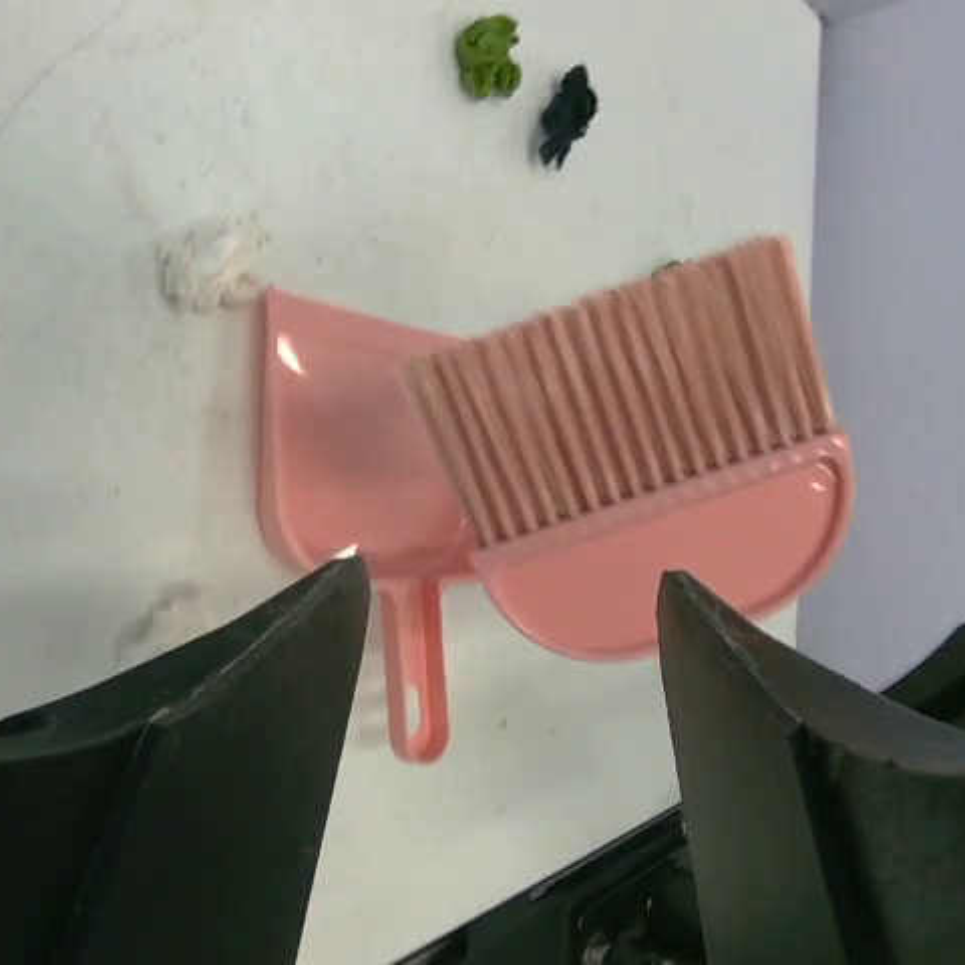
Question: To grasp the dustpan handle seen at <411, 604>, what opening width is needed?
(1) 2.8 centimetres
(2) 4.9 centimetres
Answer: 1

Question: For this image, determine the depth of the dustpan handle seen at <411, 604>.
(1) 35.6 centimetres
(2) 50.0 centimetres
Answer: 1

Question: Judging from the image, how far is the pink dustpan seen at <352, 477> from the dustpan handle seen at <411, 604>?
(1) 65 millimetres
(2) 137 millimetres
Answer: 1

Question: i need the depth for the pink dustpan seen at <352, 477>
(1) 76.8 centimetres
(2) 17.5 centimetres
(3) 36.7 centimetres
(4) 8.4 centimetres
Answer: 3

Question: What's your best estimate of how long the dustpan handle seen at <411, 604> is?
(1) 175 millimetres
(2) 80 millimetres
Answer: 2

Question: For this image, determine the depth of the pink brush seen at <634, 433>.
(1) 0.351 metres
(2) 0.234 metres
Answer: 2

